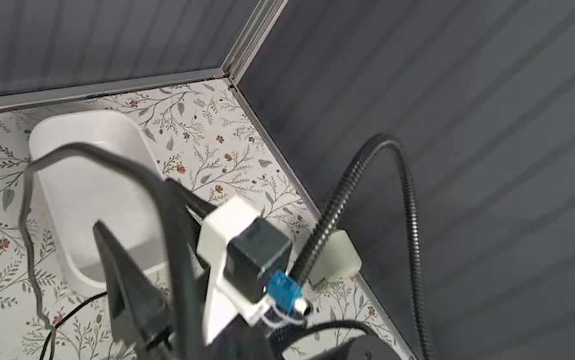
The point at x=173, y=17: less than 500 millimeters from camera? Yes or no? no
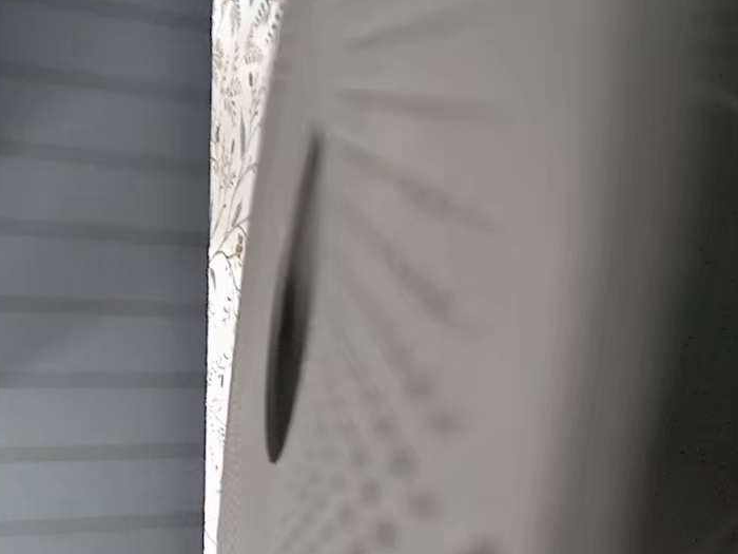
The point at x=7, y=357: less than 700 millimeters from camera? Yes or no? yes
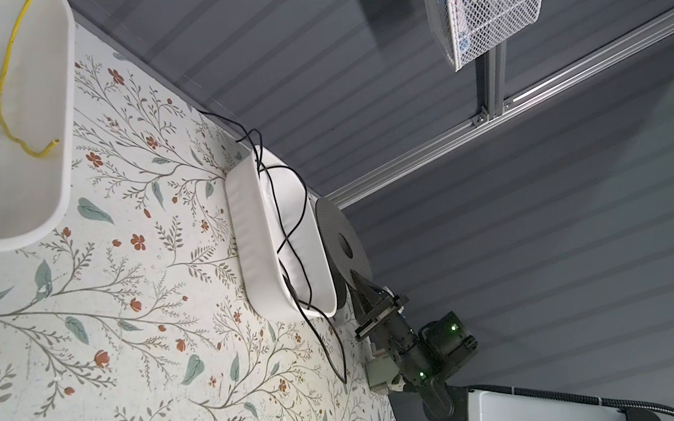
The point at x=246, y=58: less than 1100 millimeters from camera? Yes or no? yes
